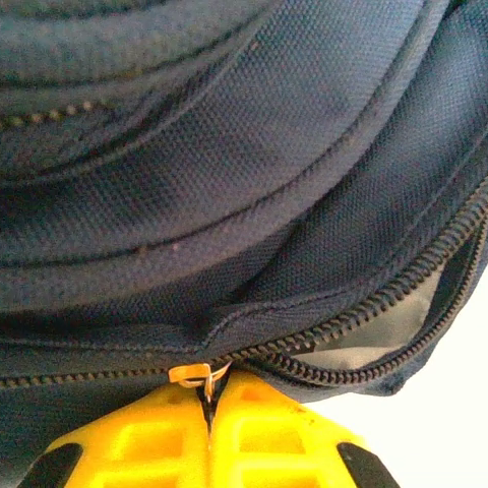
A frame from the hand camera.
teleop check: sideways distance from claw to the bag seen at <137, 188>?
left by 1.2 centimeters

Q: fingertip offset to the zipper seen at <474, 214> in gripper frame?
right by 5.3 centimeters; up by 4.4 centimeters; forward by 0.6 centimeters

